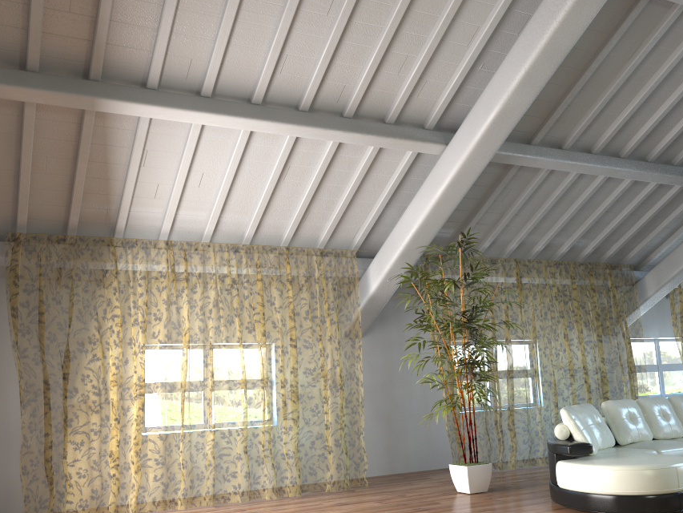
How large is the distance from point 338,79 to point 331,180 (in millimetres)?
1275

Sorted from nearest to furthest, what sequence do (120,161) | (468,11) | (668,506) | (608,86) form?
(668,506) < (468,11) < (120,161) < (608,86)

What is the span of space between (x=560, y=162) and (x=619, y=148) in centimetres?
97

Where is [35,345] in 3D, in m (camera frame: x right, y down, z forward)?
(-6.06, 1.77, 14.27)

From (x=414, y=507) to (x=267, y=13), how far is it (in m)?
4.20

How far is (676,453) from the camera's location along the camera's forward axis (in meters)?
6.22

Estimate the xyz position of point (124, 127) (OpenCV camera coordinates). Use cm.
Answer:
(-180, -107, 598)

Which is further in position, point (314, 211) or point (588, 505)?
point (314, 211)

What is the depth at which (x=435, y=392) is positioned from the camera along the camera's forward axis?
904cm

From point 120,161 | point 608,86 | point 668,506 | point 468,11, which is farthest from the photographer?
point 608,86

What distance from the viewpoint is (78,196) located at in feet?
21.0

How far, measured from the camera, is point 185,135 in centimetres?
621

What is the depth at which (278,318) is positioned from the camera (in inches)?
483

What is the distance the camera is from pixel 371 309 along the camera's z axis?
8.21 metres

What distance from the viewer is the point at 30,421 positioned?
13770 mm

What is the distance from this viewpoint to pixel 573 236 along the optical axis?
902 cm

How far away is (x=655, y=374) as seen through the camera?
11.0 m

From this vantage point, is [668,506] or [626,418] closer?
[668,506]

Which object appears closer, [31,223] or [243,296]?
[31,223]

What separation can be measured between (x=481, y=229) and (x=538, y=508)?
366cm

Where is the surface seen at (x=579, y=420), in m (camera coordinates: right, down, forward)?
(2.01, 1.38, 5.90)

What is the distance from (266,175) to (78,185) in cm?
168

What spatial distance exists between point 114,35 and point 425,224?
131 inches
